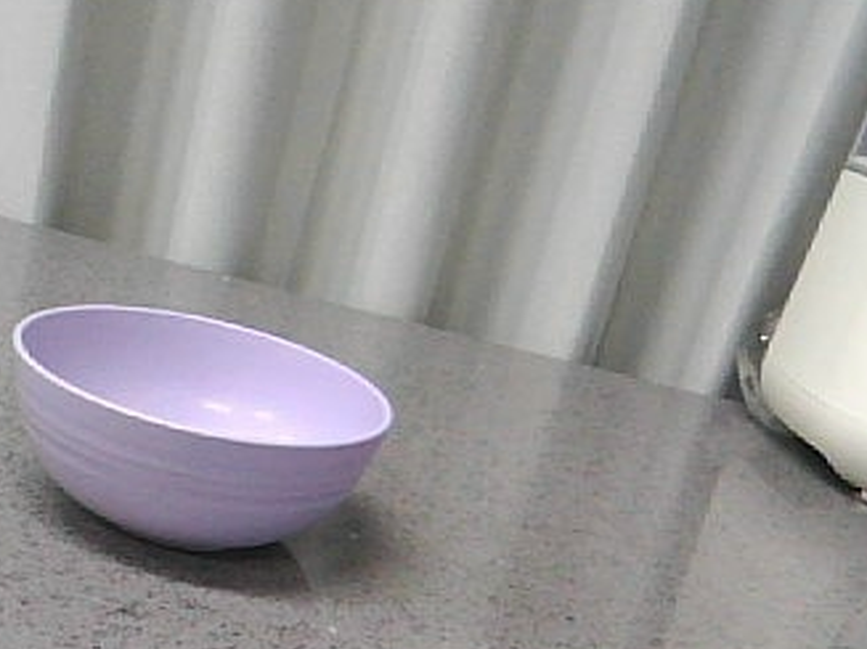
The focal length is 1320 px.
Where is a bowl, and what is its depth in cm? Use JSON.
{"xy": [242, 470], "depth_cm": 42.0}
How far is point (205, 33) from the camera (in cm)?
84.5
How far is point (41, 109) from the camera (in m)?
0.846
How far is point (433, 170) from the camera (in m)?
0.865
